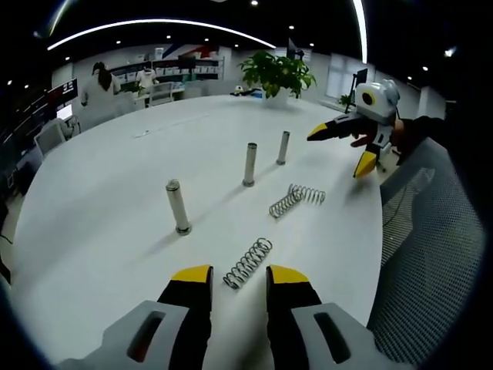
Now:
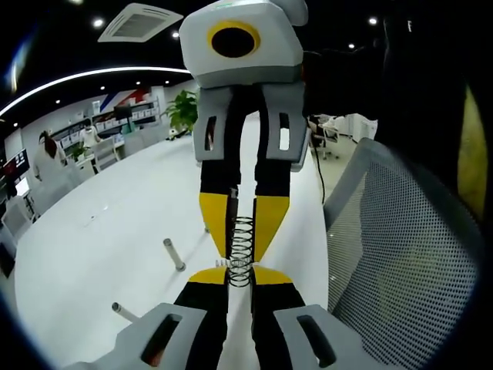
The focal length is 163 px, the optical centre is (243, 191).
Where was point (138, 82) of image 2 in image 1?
[206, 39]
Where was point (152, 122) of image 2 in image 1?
[213, 79]
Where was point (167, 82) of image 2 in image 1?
[236, 45]
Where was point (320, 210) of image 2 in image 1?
[378, 187]
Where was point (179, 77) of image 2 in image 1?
[250, 43]
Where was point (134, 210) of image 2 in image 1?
[197, 133]
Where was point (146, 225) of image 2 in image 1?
[211, 145]
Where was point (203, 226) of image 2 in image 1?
[274, 160]
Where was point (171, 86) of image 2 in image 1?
[239, 51]
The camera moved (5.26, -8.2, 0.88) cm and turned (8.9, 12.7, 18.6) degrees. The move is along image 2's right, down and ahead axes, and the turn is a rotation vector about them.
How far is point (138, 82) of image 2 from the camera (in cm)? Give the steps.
Match in image 1: (206, 39)
Lens distortion: too large to triangulate
Estimated depth ≈ 398.9 cm
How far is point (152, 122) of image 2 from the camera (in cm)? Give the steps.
Match in image 1: (213, 79)
Lens distortion: too large to triangulate
Estimated depth ≈ 518.1 cm
